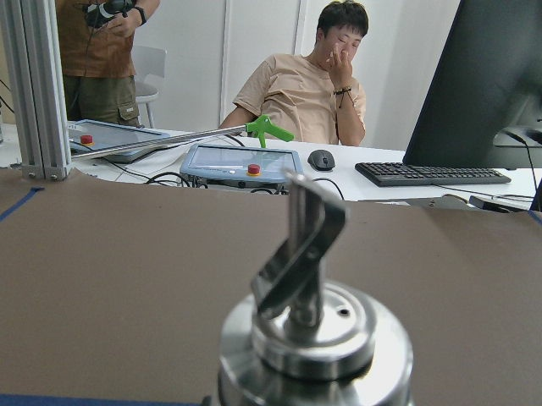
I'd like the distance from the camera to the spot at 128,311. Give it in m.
Around 0.372 meters.
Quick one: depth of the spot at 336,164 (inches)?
Around 45.3 inches.
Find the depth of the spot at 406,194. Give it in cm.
Around 98.3 centimeters.
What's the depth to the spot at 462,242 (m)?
Around 0.572 meters.
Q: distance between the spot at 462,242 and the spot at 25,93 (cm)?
Around 65.7 centimeters.
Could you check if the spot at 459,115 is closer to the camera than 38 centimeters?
Nope.
